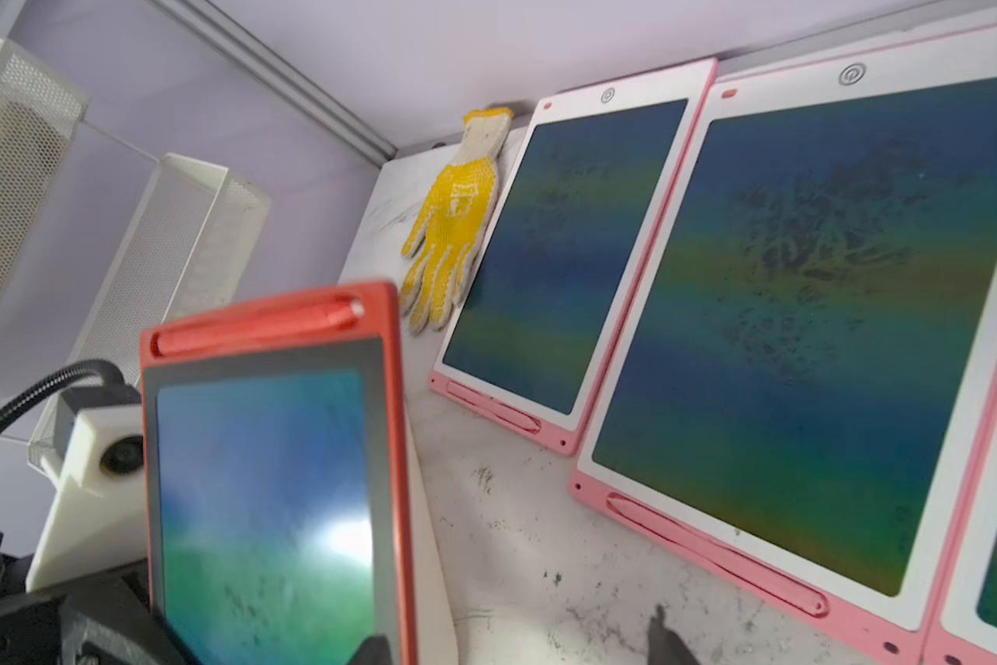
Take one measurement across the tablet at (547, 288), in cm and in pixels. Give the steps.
Physical span ~ 28.9 cm
Opposite edges: (498, 423), (625, 78)
Span in the image = sqrt((625 - 498)**2 + (423 - 78)**2) = 368 px
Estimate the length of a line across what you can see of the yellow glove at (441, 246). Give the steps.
Physical span ~ 23.8 cm
Opposite edges: (416, 334), (481, 110)
Span in the image = sqrt((481 - 416)**2 + (334 - 110)**2) = 233 px
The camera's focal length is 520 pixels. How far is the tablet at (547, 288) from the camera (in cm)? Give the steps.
Depth = focal length * physical span / span in the image = 520 * 28.9 / 368 = 40.8 cm
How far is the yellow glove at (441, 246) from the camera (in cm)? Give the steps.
Depth = focal length * physical span / span in the image = 520 * 23.8 / 233 = 53.1 cm
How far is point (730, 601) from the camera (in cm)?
26.1
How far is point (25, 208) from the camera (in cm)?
46.8
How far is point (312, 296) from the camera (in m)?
0.167
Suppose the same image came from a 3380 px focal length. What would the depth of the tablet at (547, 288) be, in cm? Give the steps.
Depth = focal length * physical span / span in the image = 3380 * 28.9 / 368 = 265.4 cm
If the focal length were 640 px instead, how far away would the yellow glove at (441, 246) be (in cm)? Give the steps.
Depth = focal length * physical span / span in the image = 640 * 23.8 / 233 = 65.4 cm
